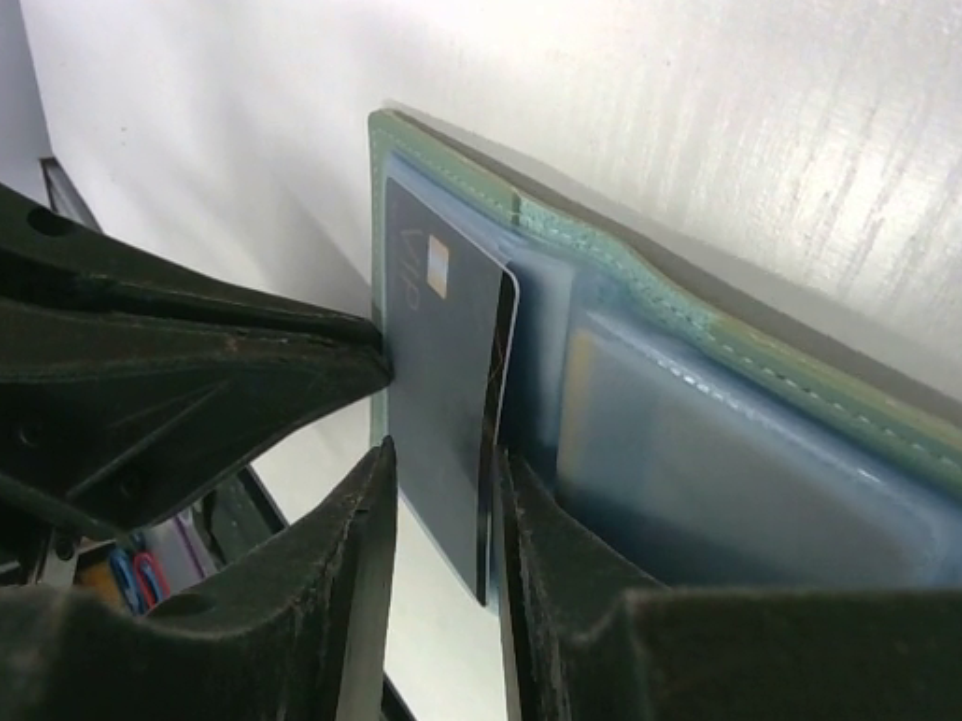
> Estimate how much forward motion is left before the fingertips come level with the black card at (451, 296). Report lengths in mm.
Something like 24 millimetres.
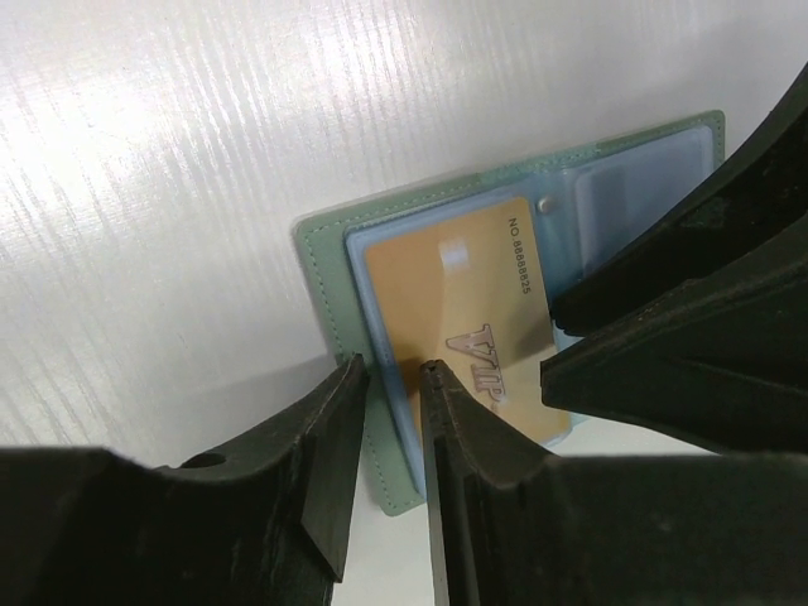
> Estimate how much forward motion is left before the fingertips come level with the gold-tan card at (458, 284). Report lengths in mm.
Something like 22 millimetres.
